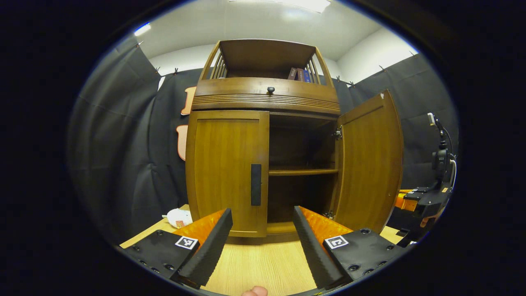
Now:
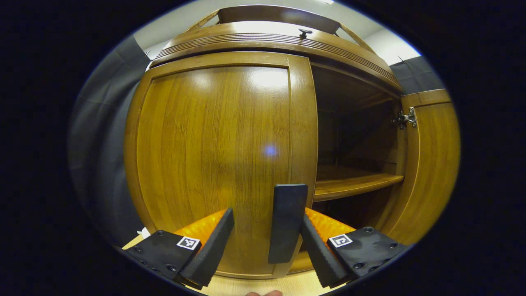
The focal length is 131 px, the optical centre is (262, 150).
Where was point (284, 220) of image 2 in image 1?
[255, 177]
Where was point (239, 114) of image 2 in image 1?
[240, 141]
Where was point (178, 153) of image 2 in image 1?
[217, 155]
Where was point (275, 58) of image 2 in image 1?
[252, 114]
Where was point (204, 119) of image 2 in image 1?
[227, 143]
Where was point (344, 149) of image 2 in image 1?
[311, 154]
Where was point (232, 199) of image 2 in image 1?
[237, 172]
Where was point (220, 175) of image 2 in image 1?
[233, 163]
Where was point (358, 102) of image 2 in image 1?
[312, 124]
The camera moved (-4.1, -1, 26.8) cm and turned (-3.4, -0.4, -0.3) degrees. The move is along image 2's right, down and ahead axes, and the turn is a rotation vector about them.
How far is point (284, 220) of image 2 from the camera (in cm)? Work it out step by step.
Same point in image 1: (255, 177)
Lens distortion: too large to triangulate
Depth: about 11.2 cm
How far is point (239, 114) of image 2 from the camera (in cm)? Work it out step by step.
Same point in image 1: (240, 141)
Lens distortion: too large to triangulate
Depth: about 13.8 cm
